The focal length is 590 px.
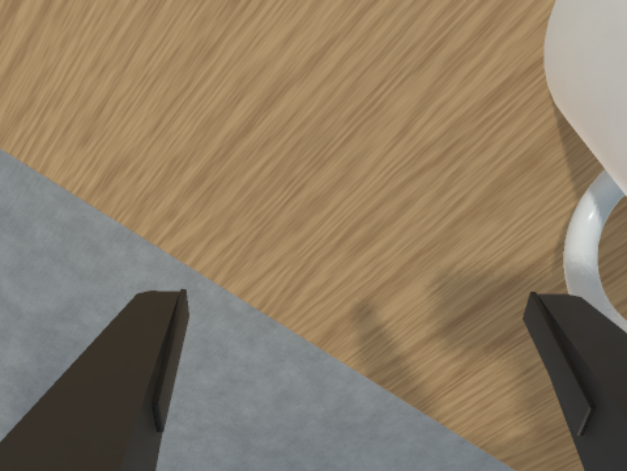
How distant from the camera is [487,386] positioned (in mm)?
286

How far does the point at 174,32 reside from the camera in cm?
19.5

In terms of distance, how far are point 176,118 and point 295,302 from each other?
0.314ft

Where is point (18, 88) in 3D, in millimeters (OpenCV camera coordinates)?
(-105, -52, 207)

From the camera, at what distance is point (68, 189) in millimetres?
230

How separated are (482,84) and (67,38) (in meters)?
0.141

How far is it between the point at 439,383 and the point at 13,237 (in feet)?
4.301

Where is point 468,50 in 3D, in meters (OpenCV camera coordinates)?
(0.051, -0.060, 0.195)

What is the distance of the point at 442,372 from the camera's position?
0.922 feet

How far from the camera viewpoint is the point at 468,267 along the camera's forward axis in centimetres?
24.6

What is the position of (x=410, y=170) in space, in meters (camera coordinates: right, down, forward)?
(0.036, -0.024, 0.221)

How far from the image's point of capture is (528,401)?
0.290 meters

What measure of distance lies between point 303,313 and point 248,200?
0.062 m

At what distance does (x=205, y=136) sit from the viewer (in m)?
0.216

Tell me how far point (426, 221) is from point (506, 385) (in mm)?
103

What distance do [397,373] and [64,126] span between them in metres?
0.182

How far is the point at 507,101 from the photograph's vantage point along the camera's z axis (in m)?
0.205

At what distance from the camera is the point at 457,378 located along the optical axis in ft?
0.929
